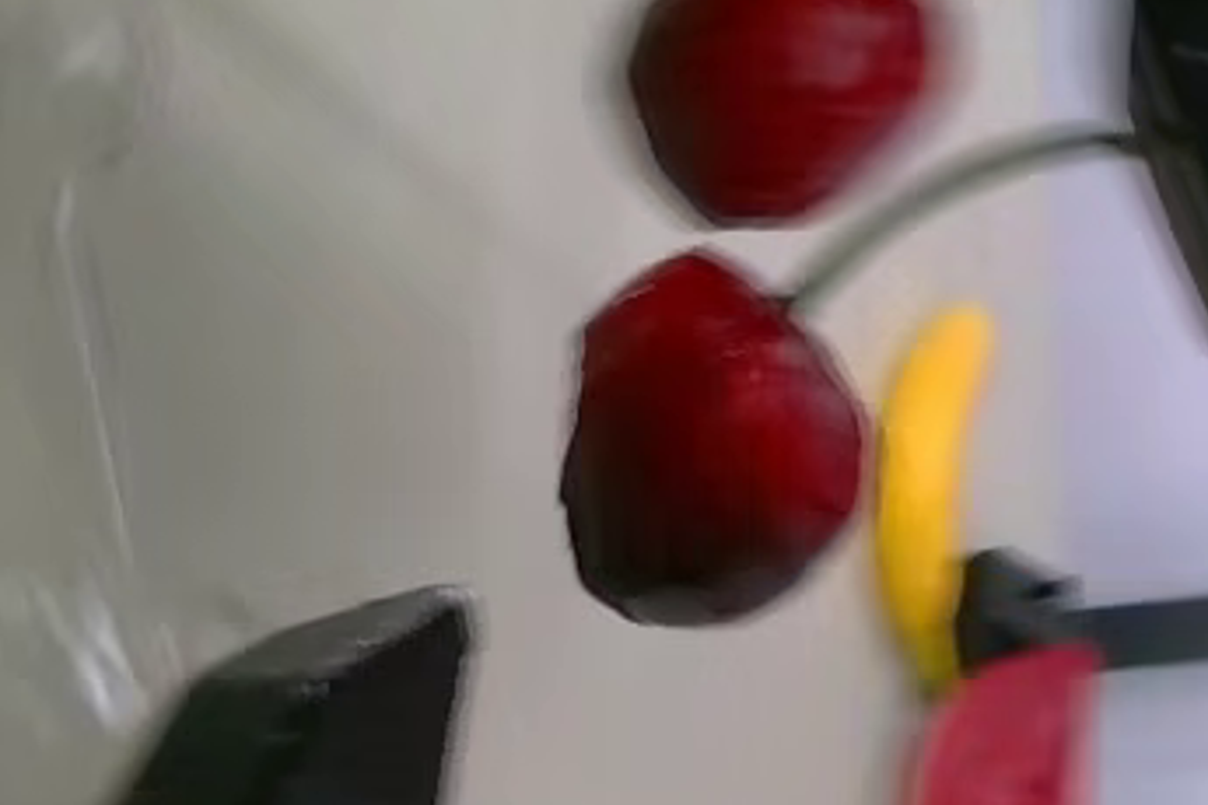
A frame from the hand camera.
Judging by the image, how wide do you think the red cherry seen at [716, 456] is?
Somewhere near 2.5 centimetres.

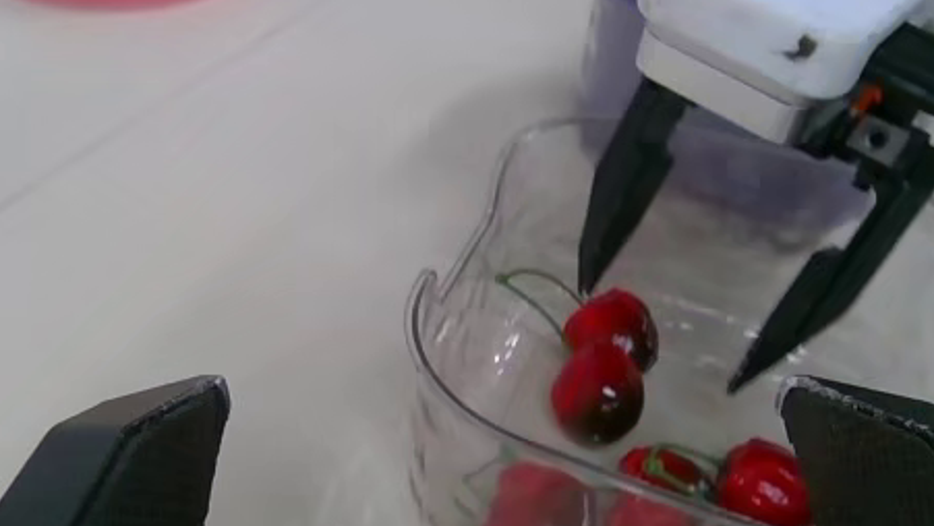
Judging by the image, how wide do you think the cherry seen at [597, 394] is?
Somewhere near 2.9 centimetres.

